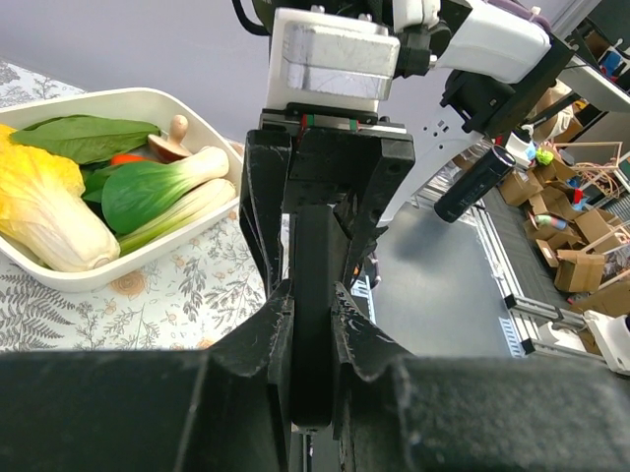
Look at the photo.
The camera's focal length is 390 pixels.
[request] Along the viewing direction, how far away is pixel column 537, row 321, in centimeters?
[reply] ~89.5 centimeters
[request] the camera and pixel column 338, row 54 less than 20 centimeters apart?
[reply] yes
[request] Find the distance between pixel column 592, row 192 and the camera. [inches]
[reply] ~142.2 inches
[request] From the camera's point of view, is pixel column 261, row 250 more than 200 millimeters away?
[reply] yes
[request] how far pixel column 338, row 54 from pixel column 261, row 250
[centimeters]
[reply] ~14.3 centimeters
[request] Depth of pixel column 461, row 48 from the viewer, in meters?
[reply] ~0.326 meters
